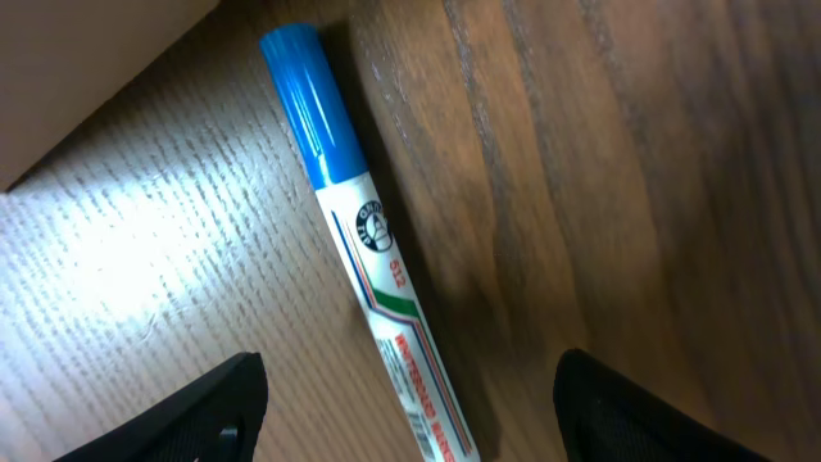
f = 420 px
> Quick one: in the hand's frame, is the container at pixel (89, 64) up or down from the tool line, and how far?
A: 0.07 m up
B: 0.07 m down
A
> What would it take, sideways and vertically, for the arm to point at the blue cap?
A: 0.02 m to the right; 0.06 m up
B: 0.02 m to the right; 0.06 m down
C: 0.02 m to the left; 0.06 m up
D: 0.02 m to the left; 0.06 m down
C
> Checking alignment with the container: does the arm go left or right?
A: right
B: left
B
> What distance along the pointing axis separates the jaws from the blue cap? Roughly is fine.
0.03 m
